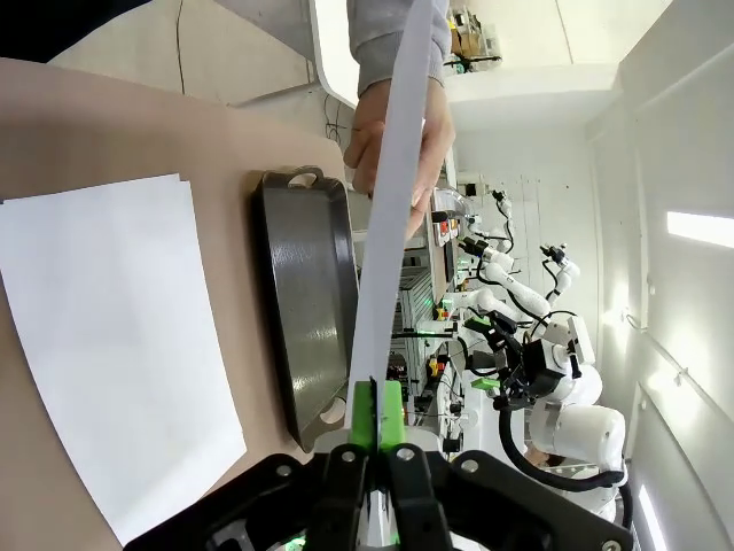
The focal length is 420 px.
what is distance of the spot at column 236, row 114 to the camera
A rough figure will do. Answer in a sentence. The camera is 0.5 meters from the spot at column 236, row 114.
How far is the spot at column 252, row 288 to the spot at column 617, row 80? A rough figure will do. Tell me briefly. Just about 4.5 meters.
Find out if the spot at column 660, row 257 is farther than 5 meters from the camera
(Y/N) N
Distance of the spot at column 710, row 352 from the lens? A rough figure will do. Answer in a sentence. Its depth is about 2.2 meters.
Camera distance of the spot at column 252, row 288? A rough figure will do. Tell me briefly. Roughly 0.5 meters.
In this picture, how far from the camera is the spot at column 650, row 257? A rough figure will do. Tell me briefly. About 3.2 meters from the camera.
Taking 5 meters as the threshold, is the spot at column 622, row 193 beyond it from the camera? (Y/N) N
